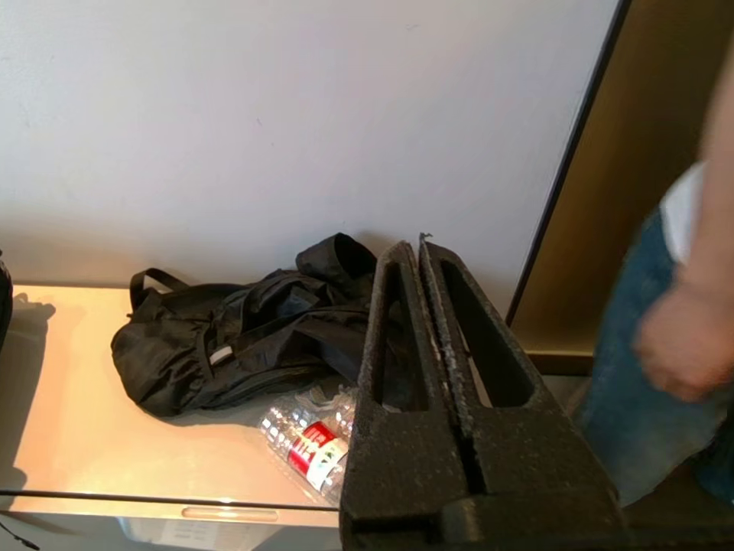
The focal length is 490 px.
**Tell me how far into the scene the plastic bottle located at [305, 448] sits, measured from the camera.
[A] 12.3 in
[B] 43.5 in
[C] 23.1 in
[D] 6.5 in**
[C]

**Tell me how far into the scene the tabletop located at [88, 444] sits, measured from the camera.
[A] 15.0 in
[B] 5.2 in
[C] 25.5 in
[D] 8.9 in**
[C]

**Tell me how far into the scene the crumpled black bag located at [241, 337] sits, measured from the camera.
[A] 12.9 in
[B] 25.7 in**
[B]

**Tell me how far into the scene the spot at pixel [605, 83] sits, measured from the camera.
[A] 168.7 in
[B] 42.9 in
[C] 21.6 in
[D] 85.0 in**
[C]

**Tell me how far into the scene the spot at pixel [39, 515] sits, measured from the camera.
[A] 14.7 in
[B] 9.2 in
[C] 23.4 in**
[C]

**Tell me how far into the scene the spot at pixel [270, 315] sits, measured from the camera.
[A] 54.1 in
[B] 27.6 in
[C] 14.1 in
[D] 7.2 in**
[B]

